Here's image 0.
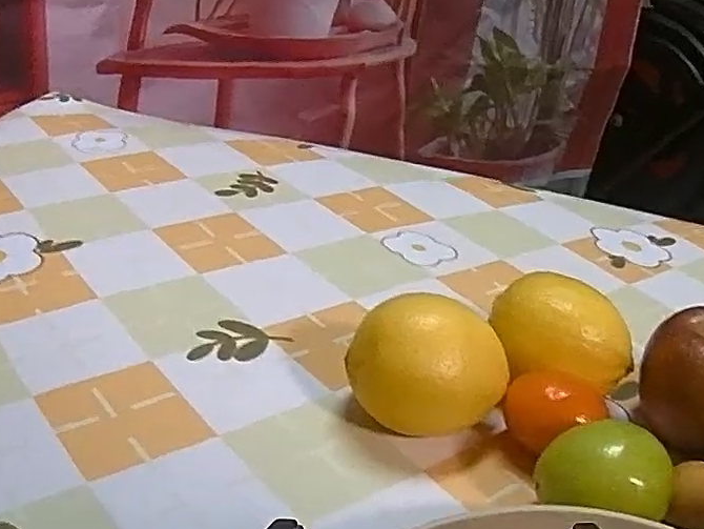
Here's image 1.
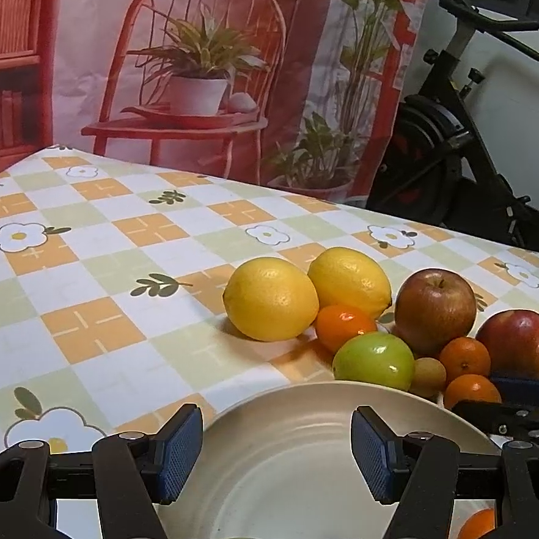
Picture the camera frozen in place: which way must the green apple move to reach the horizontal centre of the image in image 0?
Left.
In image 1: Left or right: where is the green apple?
Right.
